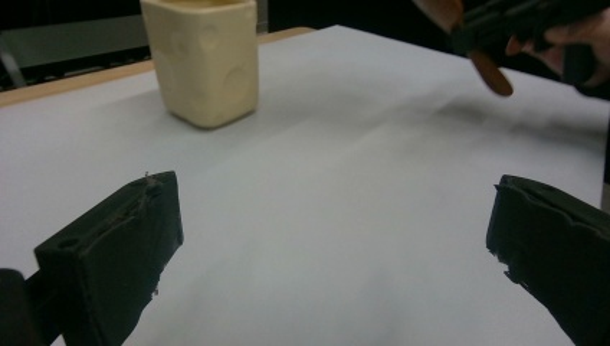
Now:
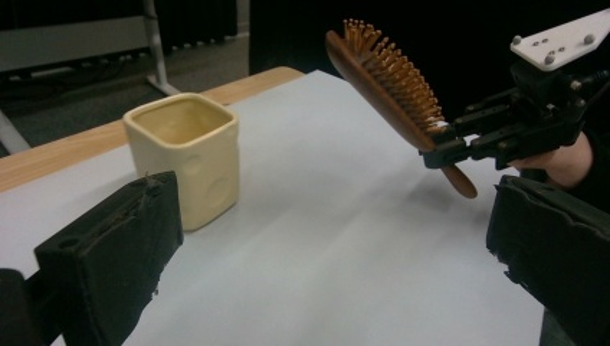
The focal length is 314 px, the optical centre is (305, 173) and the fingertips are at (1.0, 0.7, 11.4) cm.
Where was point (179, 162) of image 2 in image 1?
[195, 31]
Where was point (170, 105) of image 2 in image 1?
out of view
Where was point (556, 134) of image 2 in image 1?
out of view
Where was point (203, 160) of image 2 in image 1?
[220, 35]
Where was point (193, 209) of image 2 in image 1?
[210, 99]
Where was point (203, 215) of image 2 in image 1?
[221, 110]
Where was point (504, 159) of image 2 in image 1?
[543, 24]
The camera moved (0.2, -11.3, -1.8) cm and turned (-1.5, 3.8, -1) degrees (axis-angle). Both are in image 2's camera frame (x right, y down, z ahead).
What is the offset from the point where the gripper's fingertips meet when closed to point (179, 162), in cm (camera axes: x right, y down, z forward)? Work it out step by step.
Match in image 1: (195, 31)
Lens distortion: small
Without the rotation = (195, 31) rotated by (1.5, -3.8, 1) degrees = (172, 15)
Shift in y = 15 − 162 = -147 px
Pixels from centre = 15 − 173 = -158 px
Depth = (focal length × move down − pixels from centre × move ahead) / shift = (314 × (-11.3) − (-158) × (-1.8)) / (-147) = (-3548.2 − 284.4) / (-147) = -3832.6 / (-147) = 26.1 cm
Right of the camera = (x − centre x) × depth / focal length = (179 − 305) × 26.1 / 314 = -10.5 cm
Down from the camera = (y − centre y) × depth / focal length = (162 − 173) × 26.1 / 314 = -0.9 cm
From the fingertips = (right, down, depth) − fingertips = (-10.5, -0.9, 26.1) − (1.0, 0.7, 11.4) = (-11.5, -1.6, 14.7) cm
Between the fingers? no
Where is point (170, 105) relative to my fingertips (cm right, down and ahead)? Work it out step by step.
Match in image 1: out of view, so can't triangulate
Depth ≈ 31.2 cm
Right of the camera = (x − centre x) × depth / focal length = (170 − 305) × 31.2 / 314 = -13.4 cm
Down from the camera = (y − centre y) × depth / focal length = (105 − 173) × 31.2 / 314 = -6.8 cm
From the fingertips = (right, down, depth) − fingertips = (-13.4, -6.8, 31.2) − (1.0, 0.7, 11.4) = (-14.4, -7.5, 19.8) cm
Between the fingers? no
